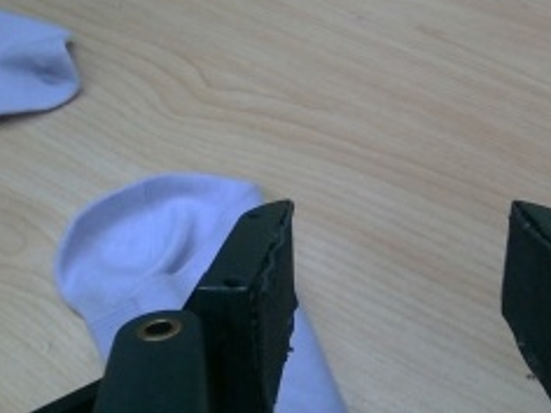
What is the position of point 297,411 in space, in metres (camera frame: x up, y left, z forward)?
(-0.067, -0.008, 0.166)

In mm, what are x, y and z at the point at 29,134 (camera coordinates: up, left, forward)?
(35, 117, 267)

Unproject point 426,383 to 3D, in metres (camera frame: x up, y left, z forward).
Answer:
(-0.061, -0.052, 0.169)

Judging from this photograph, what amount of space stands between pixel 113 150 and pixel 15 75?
3.05 inches

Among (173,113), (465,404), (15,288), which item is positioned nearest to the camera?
(465,404)

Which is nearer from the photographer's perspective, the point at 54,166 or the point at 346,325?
the point at 346,325

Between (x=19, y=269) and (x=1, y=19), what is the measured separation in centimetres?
16.8

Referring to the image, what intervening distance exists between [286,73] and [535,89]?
134 millimetres

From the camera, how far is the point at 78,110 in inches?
10.80

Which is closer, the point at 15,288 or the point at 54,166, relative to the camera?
the point at 15,288

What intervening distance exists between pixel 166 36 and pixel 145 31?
14mm

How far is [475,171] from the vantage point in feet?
0.728

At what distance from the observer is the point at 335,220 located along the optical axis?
0.704 ft

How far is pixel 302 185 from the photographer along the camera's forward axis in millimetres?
228

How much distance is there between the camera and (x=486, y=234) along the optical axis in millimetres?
201

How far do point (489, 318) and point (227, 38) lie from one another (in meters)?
0.213

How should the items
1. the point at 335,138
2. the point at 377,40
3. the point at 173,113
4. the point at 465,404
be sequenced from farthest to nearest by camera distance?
the point at 377,40, the point at 173,113, the point at 335,138, the point at 465,404

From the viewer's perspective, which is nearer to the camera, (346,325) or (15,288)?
(346,325)

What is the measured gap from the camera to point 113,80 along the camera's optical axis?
0.940 ft

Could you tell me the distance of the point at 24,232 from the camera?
230mm

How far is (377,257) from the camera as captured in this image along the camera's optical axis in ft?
0.660

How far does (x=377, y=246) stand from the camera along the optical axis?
0.205m

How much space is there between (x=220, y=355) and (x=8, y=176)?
0.212 meters
